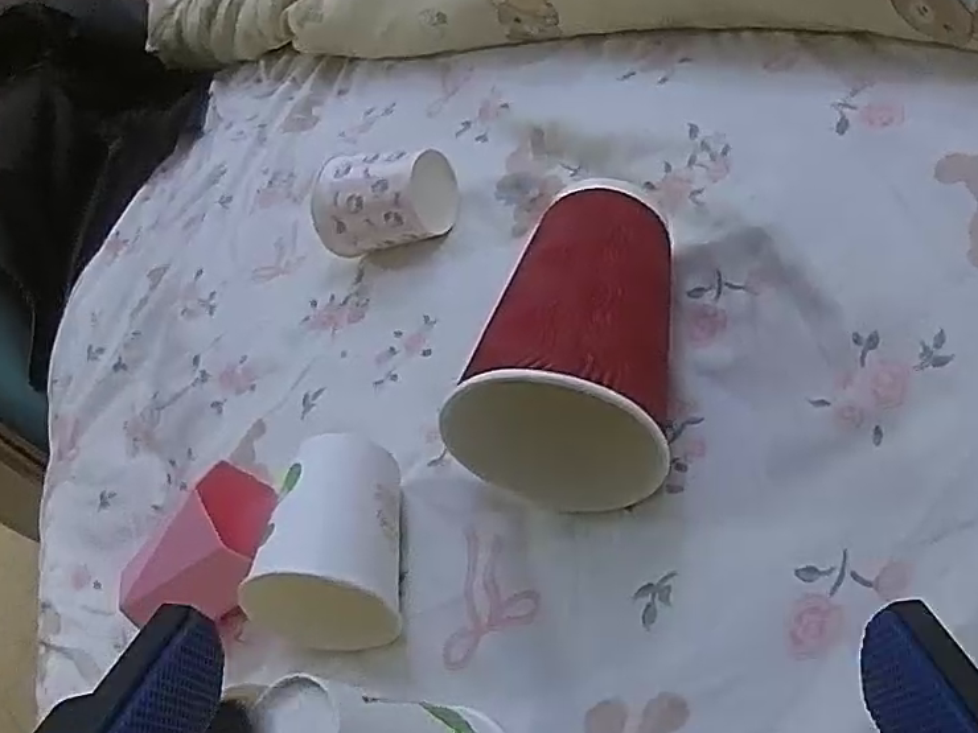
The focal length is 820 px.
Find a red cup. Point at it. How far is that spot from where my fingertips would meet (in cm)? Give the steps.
Where the fingertips would meet: pixel (547, 607), depth ≈ 12.9 cm
Red cup: pixel (555, 407), depth ≈ 27.9 cm
Forward = object depth − fingertip depth = 27.9 − 12.9 = 15.0 cm
Right of the fingertips ≈ 0.4 cm
Down from the fingertips ≈ -2.8 cm
Distance = √(forward² + right² + down²) = √(15.0² + 0.4² + (-2.8)²) = 15.3 cm
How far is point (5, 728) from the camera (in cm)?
133.3
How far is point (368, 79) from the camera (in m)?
0.67
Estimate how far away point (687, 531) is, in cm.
29.5
